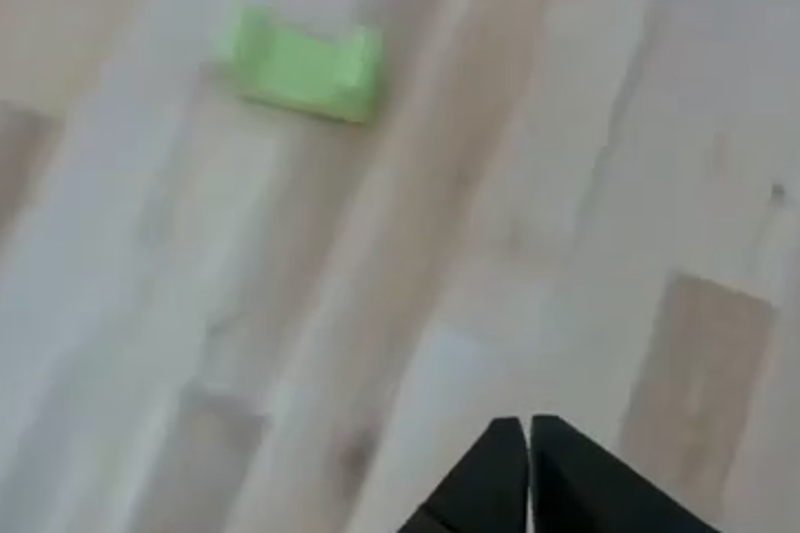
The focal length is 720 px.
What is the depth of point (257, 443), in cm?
28.1
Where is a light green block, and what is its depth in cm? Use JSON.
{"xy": [308, 74], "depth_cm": 31.2}
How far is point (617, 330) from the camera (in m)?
0.295
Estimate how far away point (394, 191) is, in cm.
30.4
